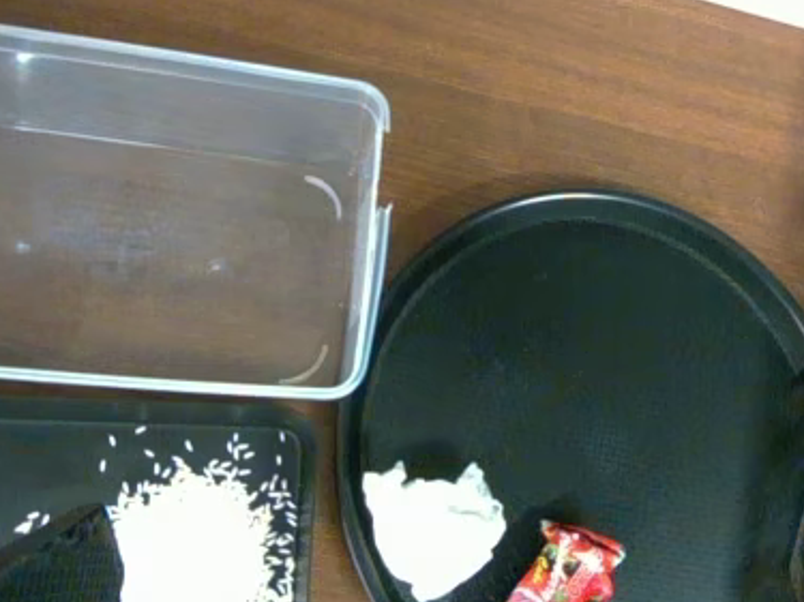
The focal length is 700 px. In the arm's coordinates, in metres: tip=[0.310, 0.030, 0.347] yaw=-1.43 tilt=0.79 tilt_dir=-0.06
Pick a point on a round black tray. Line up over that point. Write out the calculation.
Round black tray: at (597, 341)
Spot straight below the gripper: (352, 519)
Gap right in the picture ≈ 0.168 m
Gap up in the picture ≈ 0.124 m
Picture right, in the arm's axes = (cos(yaw), sin(yaw)) = (cos(-1.43), sin(-1.43)) = (0.140, -0.990)
Picture up, in the arm's axes = (-sin(yaw), cos(yaw)) = (0.990, 0.140)
Move = gap right * picture right + gap up * picture up = 0.168 * (0.140, -0.990) + 0.124 * (0.990, 0.140) = (0.146, -0.149) m
Goal = tip + move = (0.310, 0.030) + (0.146, -0.149) = (0.456, -0.119) m
Length of the move = sqrt(0.146^2 + (-0.149)^2) = 0.209 m
Already lined up (within 0.02 m)? 0.209 >= 0.02, so no
